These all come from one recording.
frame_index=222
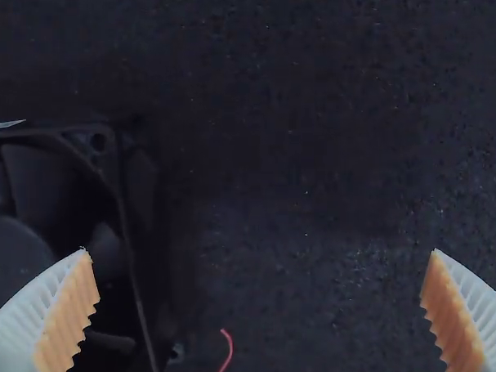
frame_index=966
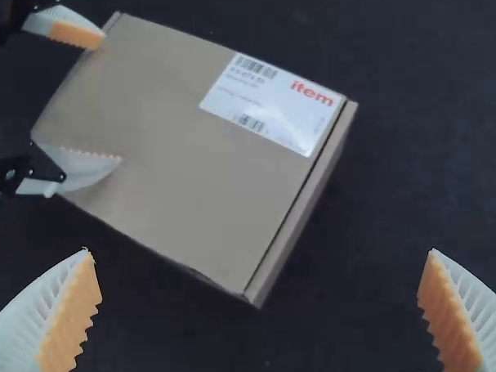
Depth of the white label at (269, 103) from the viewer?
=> 24.4 cm
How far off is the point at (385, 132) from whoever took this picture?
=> 34.0 cm
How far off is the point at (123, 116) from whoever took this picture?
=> 24.9 cm
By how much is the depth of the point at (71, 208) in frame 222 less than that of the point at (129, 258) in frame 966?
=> 20.3 cm
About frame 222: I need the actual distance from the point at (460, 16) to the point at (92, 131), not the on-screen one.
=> 11.3 cm
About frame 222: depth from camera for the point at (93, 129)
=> 10.5 cm
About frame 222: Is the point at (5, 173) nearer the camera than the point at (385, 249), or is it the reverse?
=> The point at (5, 173)
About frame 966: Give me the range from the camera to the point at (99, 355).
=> 29.9 cm
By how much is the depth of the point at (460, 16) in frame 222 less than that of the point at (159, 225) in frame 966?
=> 10.8 cm
